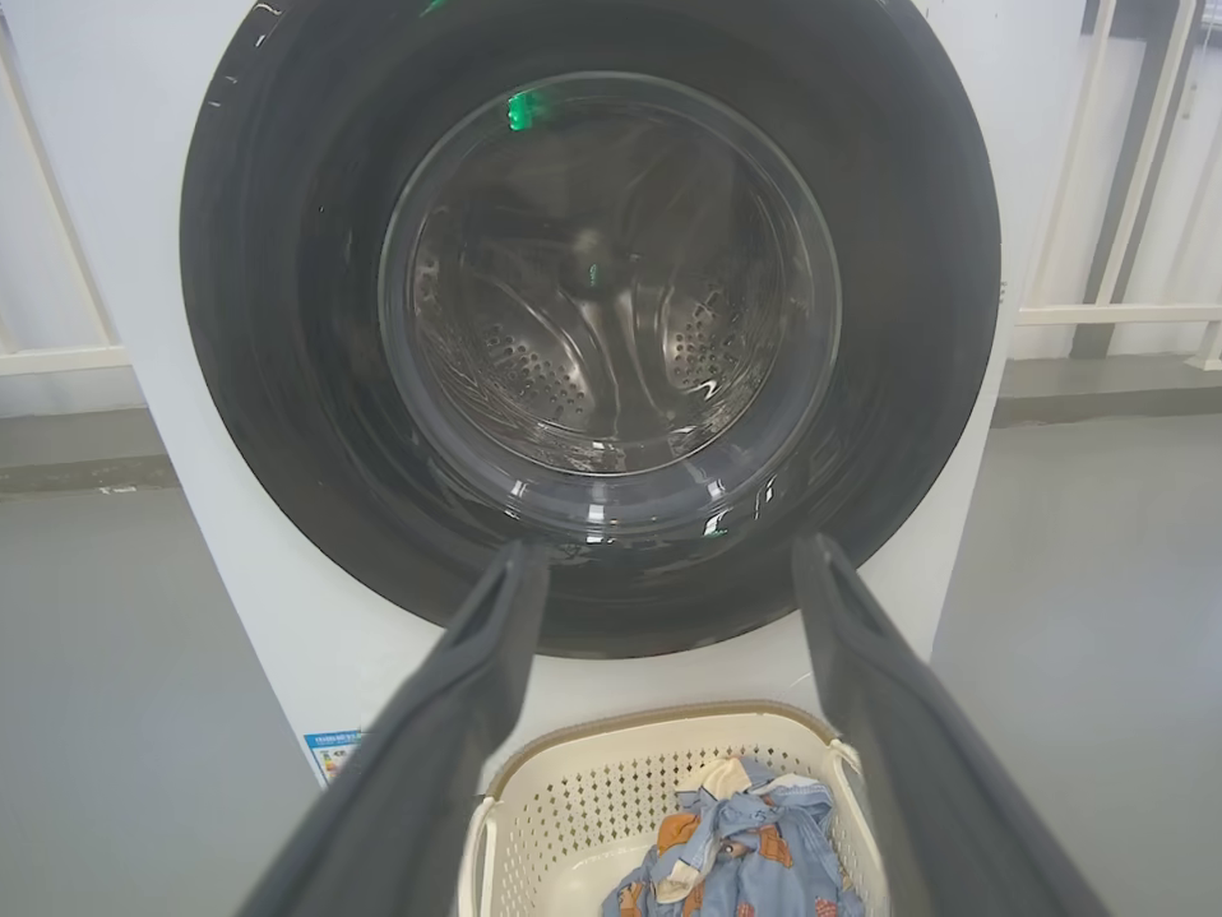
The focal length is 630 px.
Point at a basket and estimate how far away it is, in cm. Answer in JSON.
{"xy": [587, 788], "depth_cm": 53.5}
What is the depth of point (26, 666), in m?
0.73
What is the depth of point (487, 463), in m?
0.45
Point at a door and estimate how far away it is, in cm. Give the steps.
Position in the image: (278, 319)
Endpoints: (190, 329), (994, 329)
Span in pixels = 994 - 190 = 804 px
Actual span: about 46.7 cm
Depth = focal length * actual span / span in pixels = 630 * 46.7 / 804 = 36.6 cm
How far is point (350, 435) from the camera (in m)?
0.38
